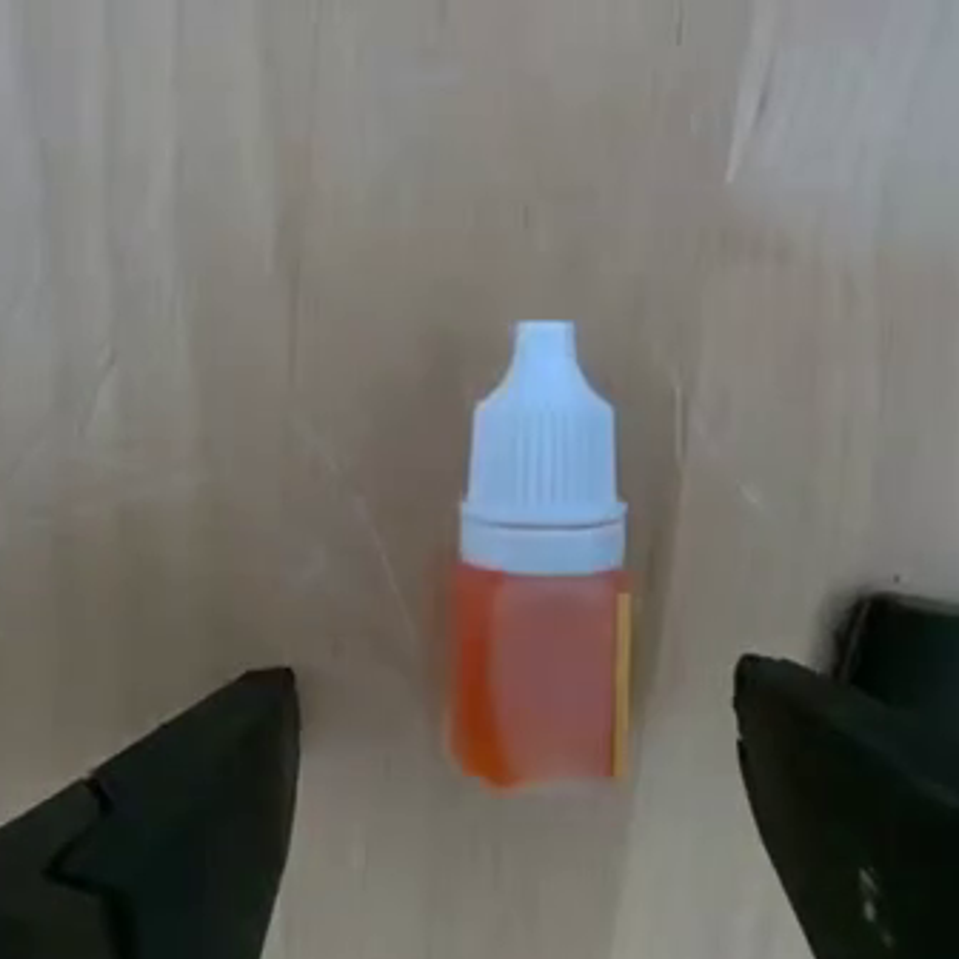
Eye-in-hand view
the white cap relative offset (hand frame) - Right 0.2 centimetres / up 2.4 centimetres / back 0.8 centimetres
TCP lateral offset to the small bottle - Right 0.2 centimetres
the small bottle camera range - 9.5 centimetres
